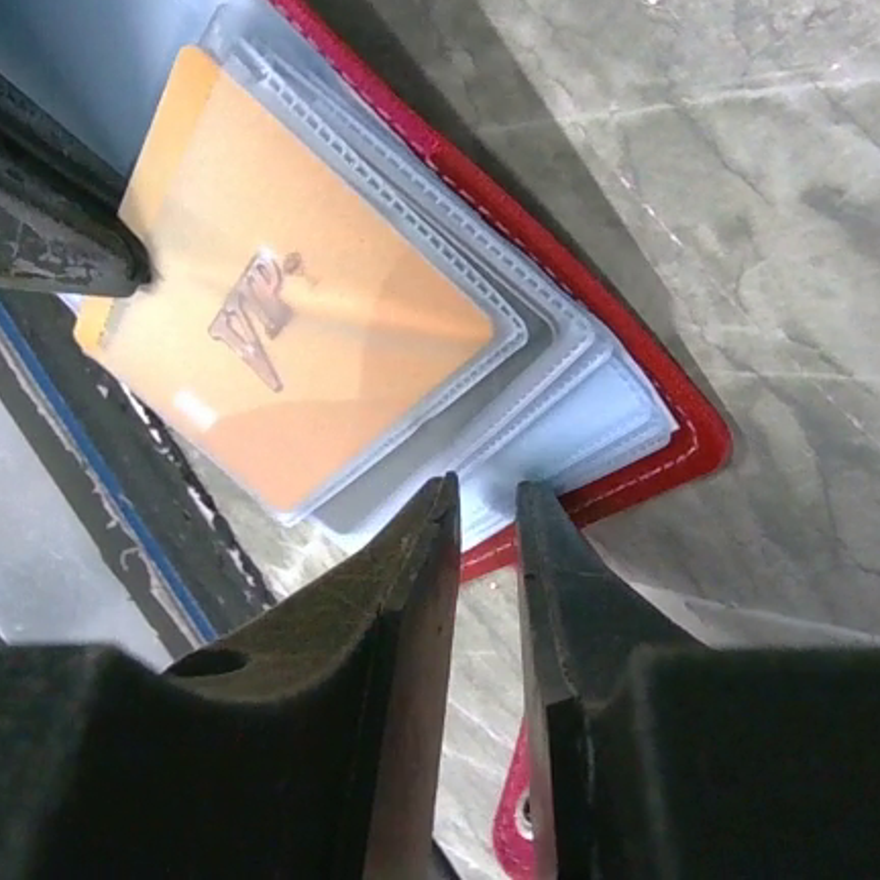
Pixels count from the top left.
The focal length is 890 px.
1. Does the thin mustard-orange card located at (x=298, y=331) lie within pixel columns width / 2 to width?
no
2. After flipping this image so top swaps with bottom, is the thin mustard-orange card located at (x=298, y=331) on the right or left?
left
